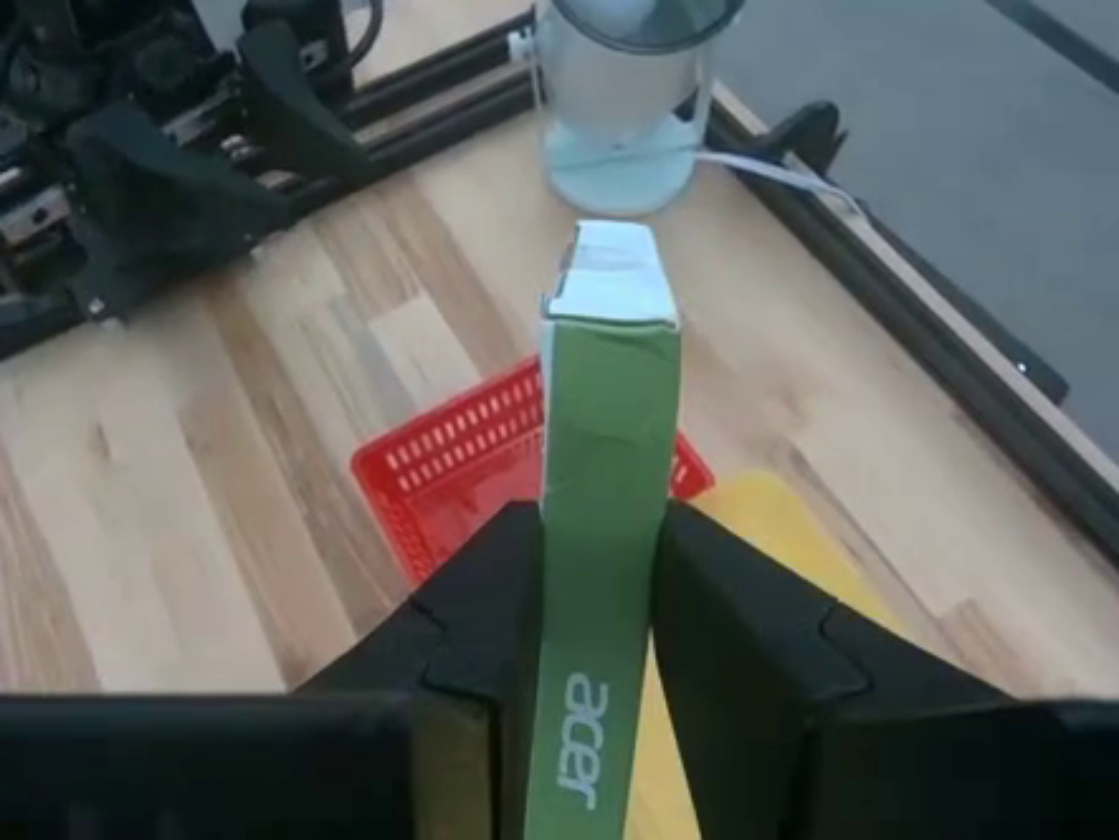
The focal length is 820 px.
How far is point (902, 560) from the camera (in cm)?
43.3
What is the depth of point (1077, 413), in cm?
137.7
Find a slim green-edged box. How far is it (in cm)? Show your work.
Position in the image: (611, 345)
Endpoints: (545, 529), (656, 533)
Apparent size = √((656 - 545)² + (533 - 529)²) = 111 px
Physical size ≈ 1.3 cm
Distance = focal length × physical size / apparent size = 820 × 1.3 / 111 = 9.6 cm
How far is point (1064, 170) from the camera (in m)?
1.622
